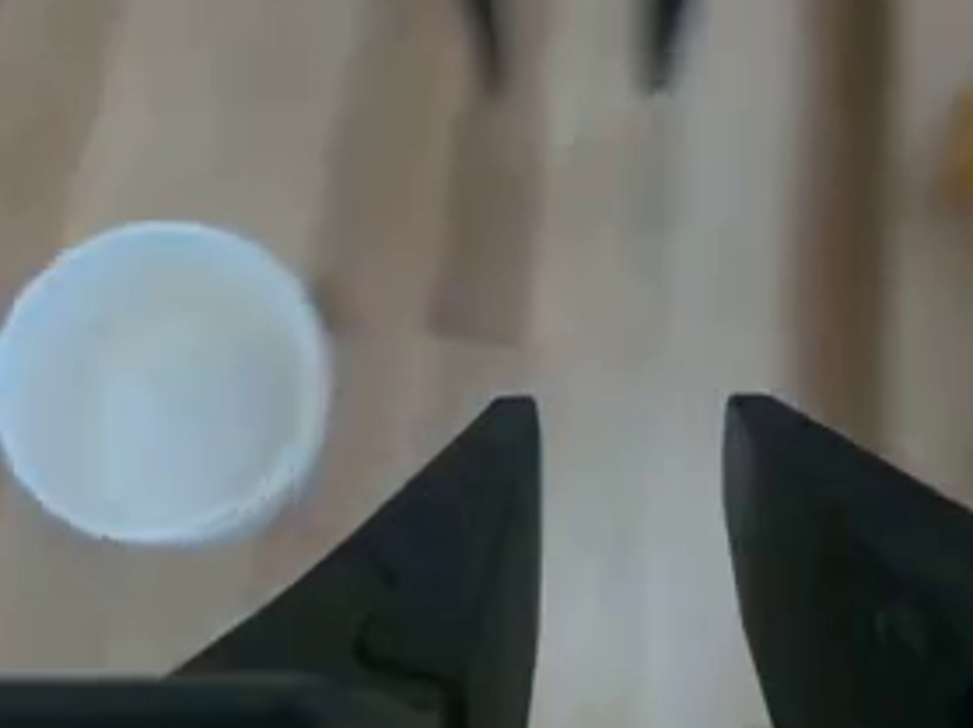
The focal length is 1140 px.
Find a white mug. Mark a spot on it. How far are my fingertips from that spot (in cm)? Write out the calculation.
Where the fingertips would meet: pixel (631, 434), depth ≈ 10.9 cm
White mug: pixel (148, 379), depth ≈ 30.6 cm
Forward = object depth − fingertip depth = 30.6 − 10.9 = 19.7 cm
Right of the fingertips ≈ -11.1 cm
Down from the fingertips ≈ 1.9 cm
Distance = √(forward² + right² + down²) = √(19.7² + (-11.1)² + 1.9²) = 22.7 cm
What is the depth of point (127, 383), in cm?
30.5
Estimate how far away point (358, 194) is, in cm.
42.3
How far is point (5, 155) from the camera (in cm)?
40.9
